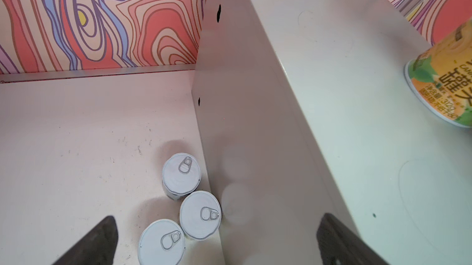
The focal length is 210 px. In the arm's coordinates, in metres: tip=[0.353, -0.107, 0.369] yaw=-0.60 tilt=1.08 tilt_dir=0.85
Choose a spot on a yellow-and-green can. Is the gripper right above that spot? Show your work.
Yellow-and-green can: at (462, 78)
Where the gripper would land: (175, 255)
Offset right in the picture ≈ 0.193 m
Offset up in the picture ≈ 0.097 m
Picture right, in the arm's axes = (cos(yaw), sin(yaw)) = (cos(-0.60), sin(-0.60)) = (0.825, -0.565)
Picture up, in the arm's axes = (-sin(yaw), cos(yaw)) = (0.565, 0.825)
Move = offset right * picture right + offset up * picture up = 0.193 * (0.825, -0.565) + 0.097 * (0.565, 0.825) = (0.214, -0.029) m
Goal = tip + move = (0.353, -0.107) + (0.214, -0.029) = (0.567, -0.136) m
Length of the move = sqrt(0.214^2 + (-0.029)^2) = 0.216 m
Lined up (within 0.02 m)? 0.216 >= 0.02, so no
